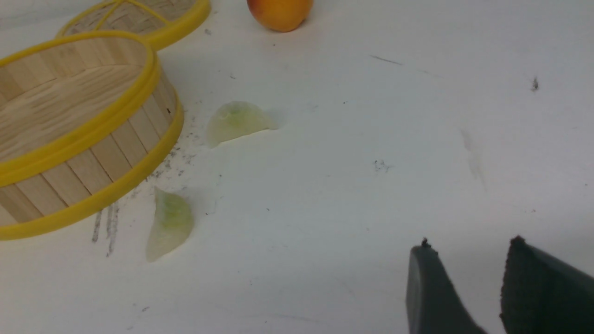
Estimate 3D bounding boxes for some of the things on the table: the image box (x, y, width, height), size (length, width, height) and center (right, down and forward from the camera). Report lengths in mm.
pale green vegetable slice: [146, 187, 48, 75], [44, 31, 19], [-90, 41, 302] mm

